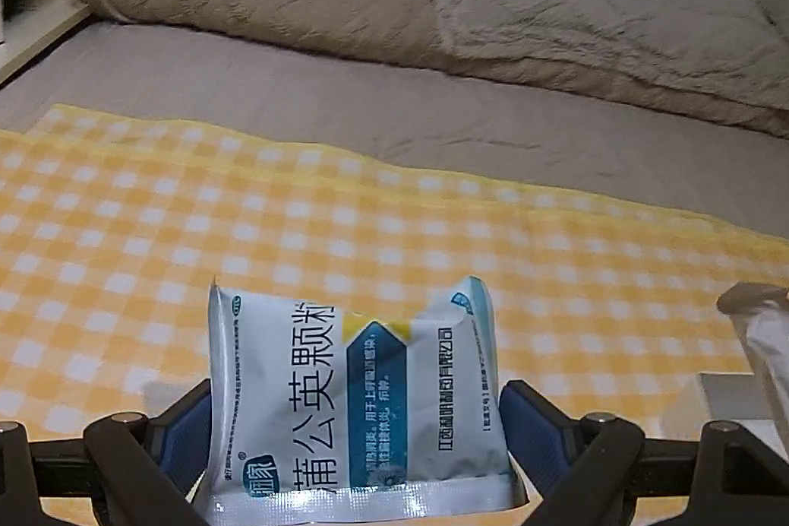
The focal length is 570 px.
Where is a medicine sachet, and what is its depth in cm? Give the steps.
Location: (351, 403)
Endpoints: (212, 406), (496, 397)
Apparent span = √((496 - 212)² + (406 - 397)²) = 284 px
True span ≈ 7.0 cm
Depth = focal length · true span / apparent span = 570 · 7.0 / 284 = 14.0 cm
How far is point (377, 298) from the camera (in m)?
0.42
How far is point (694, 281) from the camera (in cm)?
47.4
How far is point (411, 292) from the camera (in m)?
0.43
